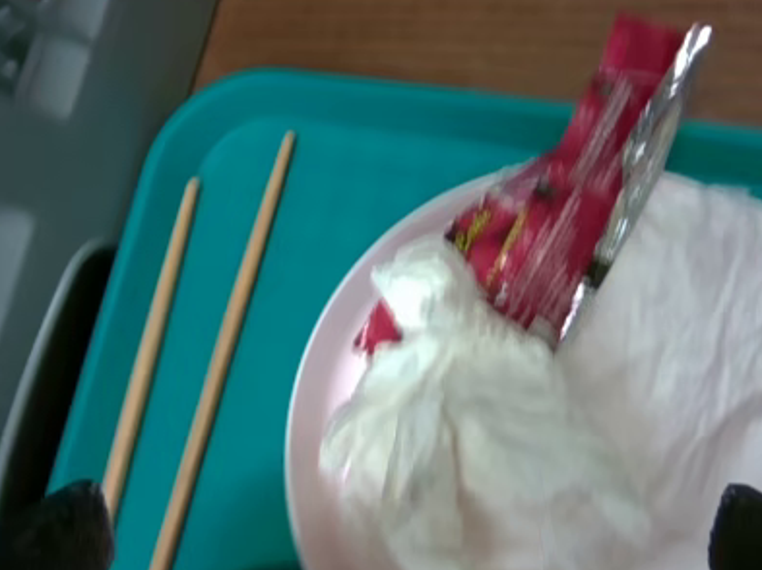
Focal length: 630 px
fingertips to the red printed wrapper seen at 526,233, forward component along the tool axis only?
Approx. 11.2 cm

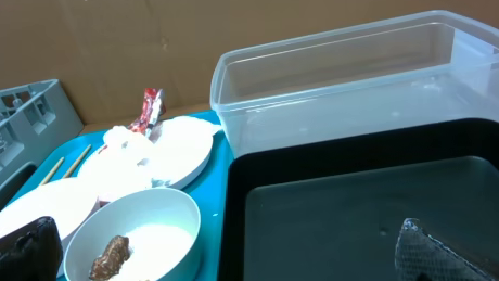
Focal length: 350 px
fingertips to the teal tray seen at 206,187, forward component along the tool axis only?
Approx. 26.6 cm

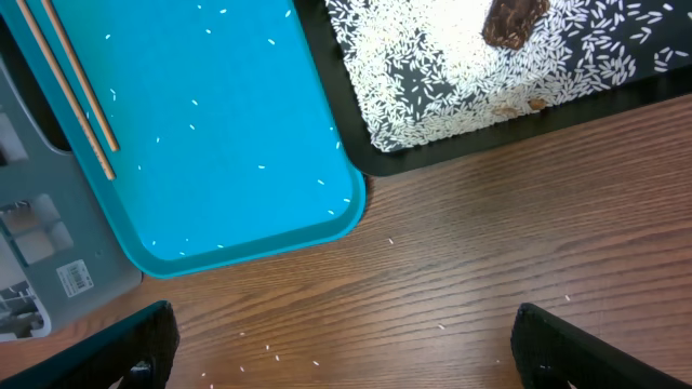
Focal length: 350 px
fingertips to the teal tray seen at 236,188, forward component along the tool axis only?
Approx. 23.9 cm

